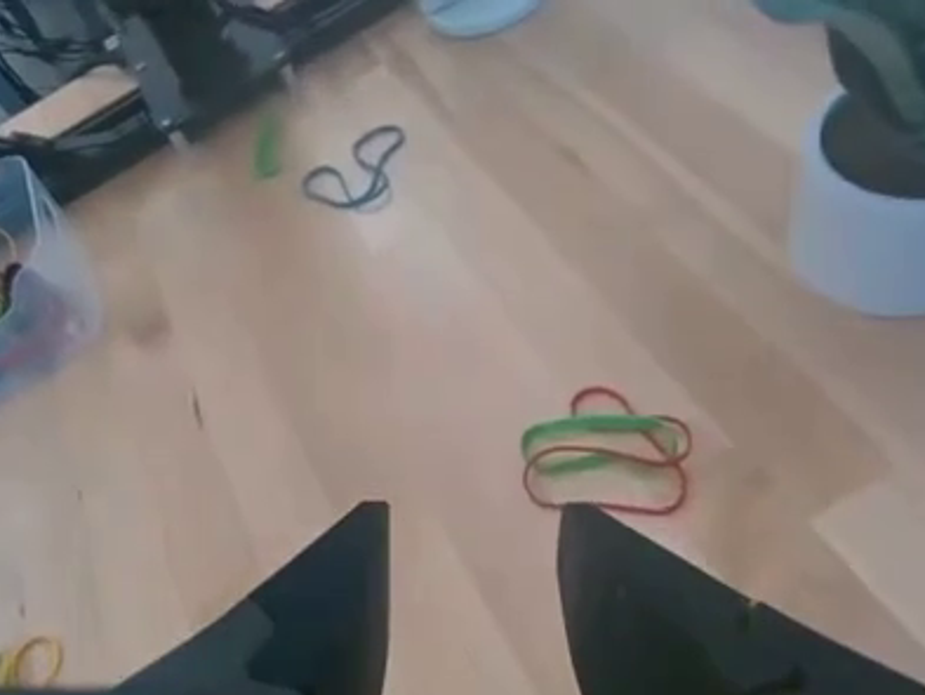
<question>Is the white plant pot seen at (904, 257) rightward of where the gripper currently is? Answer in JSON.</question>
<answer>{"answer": true}</answer>
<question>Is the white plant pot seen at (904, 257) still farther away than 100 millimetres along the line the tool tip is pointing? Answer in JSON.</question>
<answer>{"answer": true}</answer>
